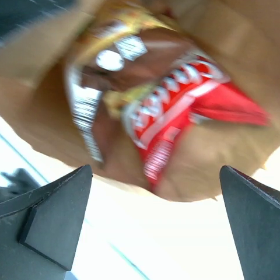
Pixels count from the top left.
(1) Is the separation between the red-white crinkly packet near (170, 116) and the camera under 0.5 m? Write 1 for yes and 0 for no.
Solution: 1
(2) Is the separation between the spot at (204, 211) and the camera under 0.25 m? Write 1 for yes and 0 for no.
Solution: 0
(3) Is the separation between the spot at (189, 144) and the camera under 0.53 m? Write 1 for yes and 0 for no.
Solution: 1
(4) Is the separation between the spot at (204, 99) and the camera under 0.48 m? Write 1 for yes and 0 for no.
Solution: 1
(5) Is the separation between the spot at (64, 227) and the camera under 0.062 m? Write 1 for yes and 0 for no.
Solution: 0
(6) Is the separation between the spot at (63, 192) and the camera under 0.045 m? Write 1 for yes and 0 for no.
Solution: 0
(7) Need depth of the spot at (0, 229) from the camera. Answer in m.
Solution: The spot at (0, 229) sits about 0.066 m away.
